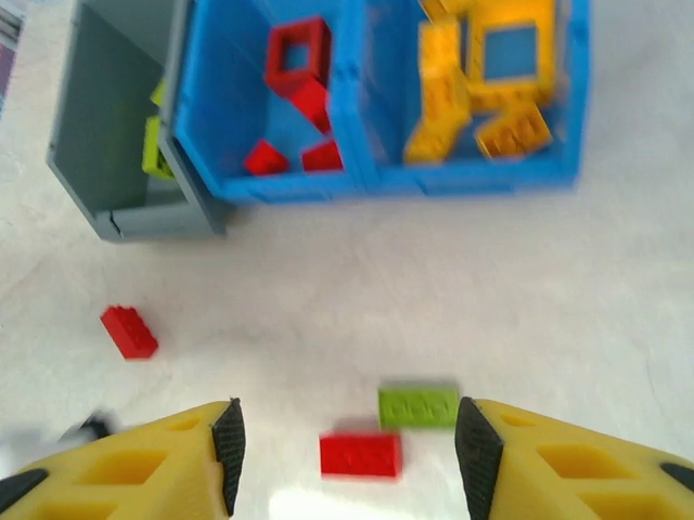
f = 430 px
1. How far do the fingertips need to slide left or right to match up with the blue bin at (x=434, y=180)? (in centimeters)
About 6.6cm to the right, I think.
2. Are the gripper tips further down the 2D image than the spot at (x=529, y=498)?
No.
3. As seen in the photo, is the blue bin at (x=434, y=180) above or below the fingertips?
In the photo, the blue bin at (x=434, y=180) is above the fingertips.
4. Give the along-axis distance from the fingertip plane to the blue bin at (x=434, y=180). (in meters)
Roughly 0.246m ahead of the tips.
